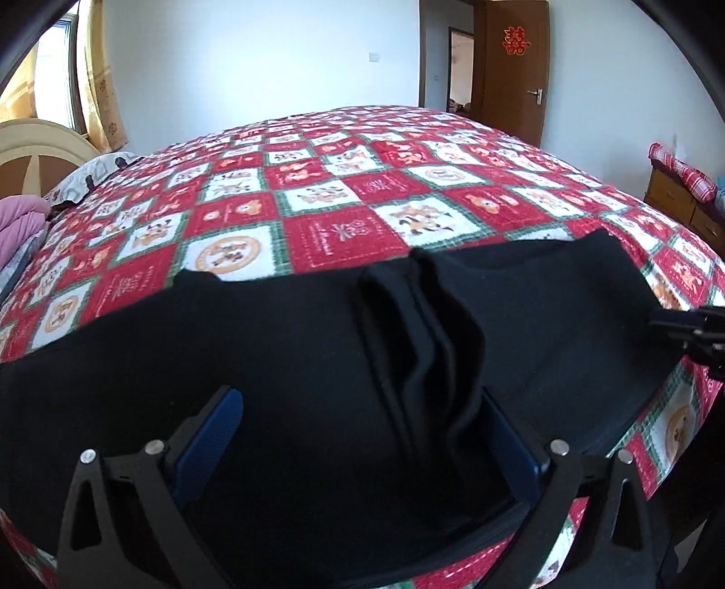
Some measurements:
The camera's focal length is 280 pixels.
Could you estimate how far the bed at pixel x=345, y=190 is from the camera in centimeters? 29.3
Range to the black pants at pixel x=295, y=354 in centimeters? 12.3
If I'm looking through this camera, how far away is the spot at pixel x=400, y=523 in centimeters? 7.8
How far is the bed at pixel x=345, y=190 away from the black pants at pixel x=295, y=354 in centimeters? 23.0
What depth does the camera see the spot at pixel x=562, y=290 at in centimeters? 14.6
